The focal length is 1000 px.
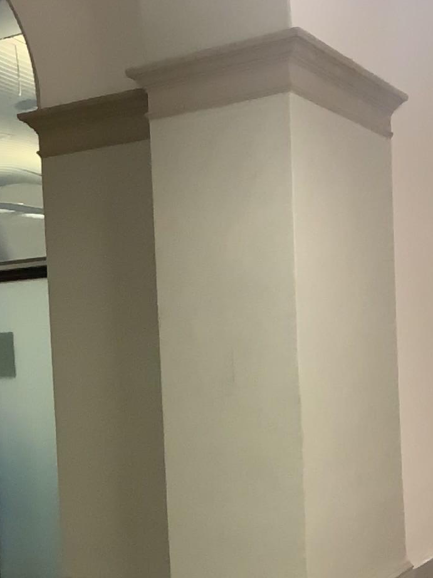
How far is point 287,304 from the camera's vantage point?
15.6 feet

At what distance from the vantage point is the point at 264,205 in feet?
15.7

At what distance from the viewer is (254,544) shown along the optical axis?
476 centimetres

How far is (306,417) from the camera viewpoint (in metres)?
4.75

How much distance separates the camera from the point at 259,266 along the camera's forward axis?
479 centimetres

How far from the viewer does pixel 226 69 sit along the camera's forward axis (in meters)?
4.94
